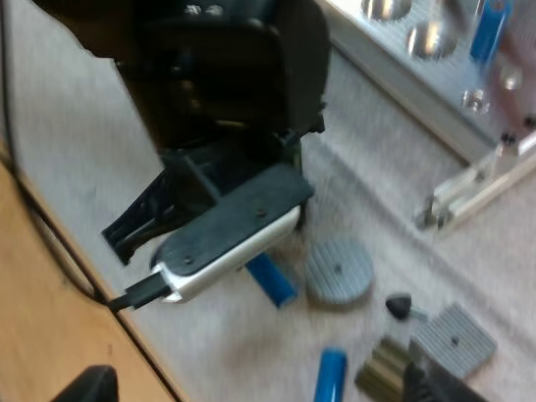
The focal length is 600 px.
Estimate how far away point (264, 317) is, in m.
0.451
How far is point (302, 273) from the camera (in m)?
0.461
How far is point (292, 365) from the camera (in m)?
0.432
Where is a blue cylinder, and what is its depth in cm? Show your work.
Position in the image: (332, 375)
Endpoints: (314, 396), (341, 401)
Size in pixels = sqrt((341 - 314)^2 + (401 - 396)^2) = 27 px
Actual size ≈ 1.8 cm
Depth = focal length * actual size / size in pixels = 600 * 1.8 / 27 = 40.0 cm
